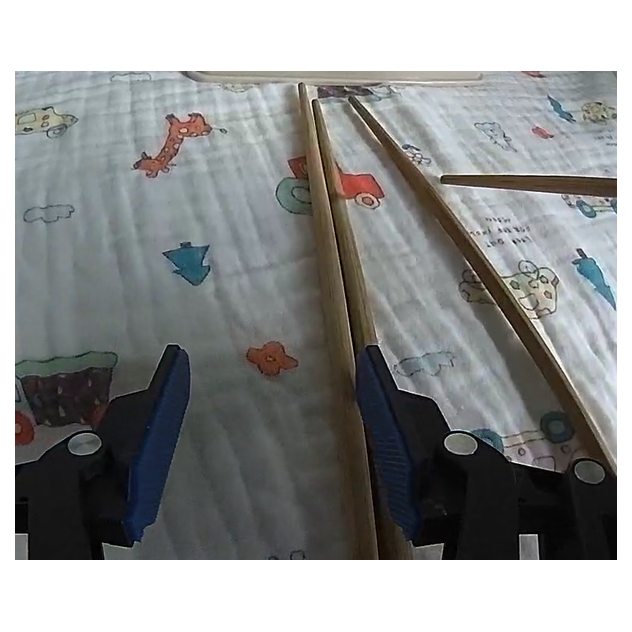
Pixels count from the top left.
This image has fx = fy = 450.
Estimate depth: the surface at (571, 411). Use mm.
roughly 145 millimeters

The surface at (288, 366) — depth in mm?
roughly 141 millimeters

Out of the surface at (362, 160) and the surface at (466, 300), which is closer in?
the surface at (466, 300)

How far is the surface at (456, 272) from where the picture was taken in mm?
roughly 170 millimeters

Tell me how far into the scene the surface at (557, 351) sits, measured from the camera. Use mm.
roughly 160 millimeters

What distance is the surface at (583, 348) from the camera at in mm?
roughly 162 millimeters

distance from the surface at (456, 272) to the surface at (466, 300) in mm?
roughly 13 millimeters

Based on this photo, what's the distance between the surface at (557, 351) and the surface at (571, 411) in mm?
roughly 26 millimeters

